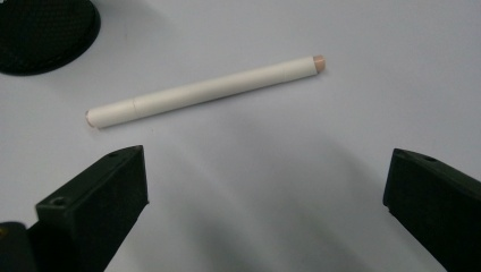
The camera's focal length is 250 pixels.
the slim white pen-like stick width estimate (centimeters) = 1.1
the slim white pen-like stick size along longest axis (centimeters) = 14.6
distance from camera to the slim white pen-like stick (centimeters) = 14.4
